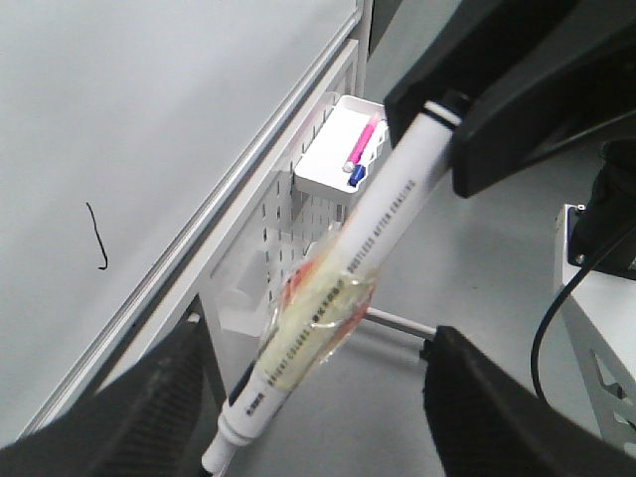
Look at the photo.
distance the surface at column 610, row 450 to the surface at column 341, row 391: 1.177 m
farthest of the surface at column 79, row 302 and the surface at column 509, row 145: the surface at column 79, row 302
the surface at column 509, row 145 → the surface at column 79, row 302 length: 0.253 m
line length the surface at column 398, row 302 to the surface at column 117, row 413: 1.409 m
camera-nearest of the surface at column 341, row 391 and the surface at column 117, row 413: the surface at column 117, row 413
depth to the surface at column 610, row 450: 0.070 m
